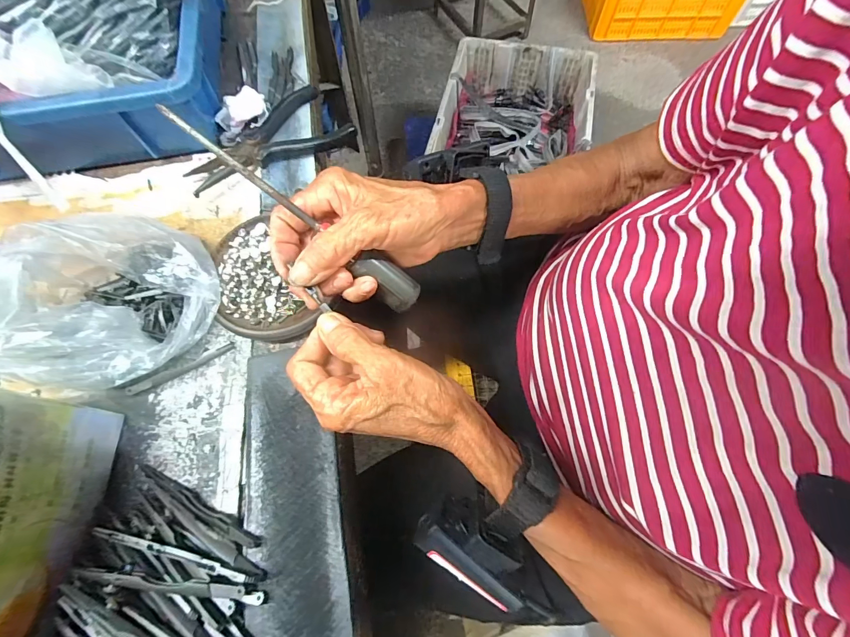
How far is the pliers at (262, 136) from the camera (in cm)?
37.0
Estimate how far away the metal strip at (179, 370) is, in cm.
28.8
